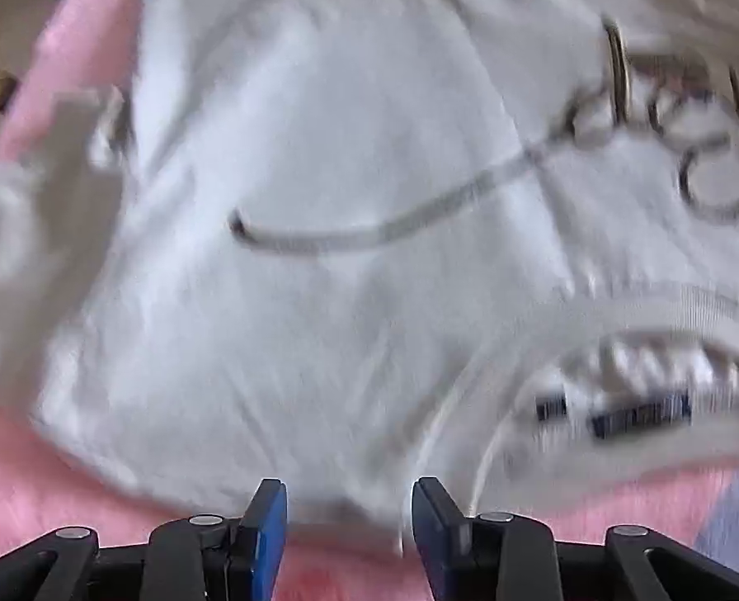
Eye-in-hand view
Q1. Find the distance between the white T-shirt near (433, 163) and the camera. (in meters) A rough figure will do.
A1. 0.28

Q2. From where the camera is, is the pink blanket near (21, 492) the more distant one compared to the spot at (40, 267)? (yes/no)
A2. no

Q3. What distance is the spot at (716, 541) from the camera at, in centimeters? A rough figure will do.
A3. 18

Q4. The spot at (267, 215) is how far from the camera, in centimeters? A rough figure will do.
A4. 28

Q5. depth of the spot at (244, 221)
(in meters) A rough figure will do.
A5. 0.27

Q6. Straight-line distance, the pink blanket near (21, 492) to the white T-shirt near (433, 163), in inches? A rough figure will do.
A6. 9

